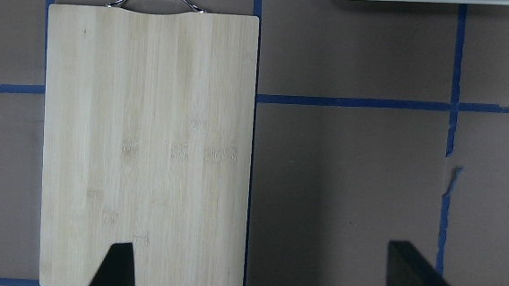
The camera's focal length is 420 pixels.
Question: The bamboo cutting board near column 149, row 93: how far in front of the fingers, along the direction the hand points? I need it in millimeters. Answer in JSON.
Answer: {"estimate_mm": 329}

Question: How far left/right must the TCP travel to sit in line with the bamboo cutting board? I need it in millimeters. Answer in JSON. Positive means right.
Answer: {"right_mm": -103}

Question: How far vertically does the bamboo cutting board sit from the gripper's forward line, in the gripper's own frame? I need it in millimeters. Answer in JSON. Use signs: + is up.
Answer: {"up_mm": 32}

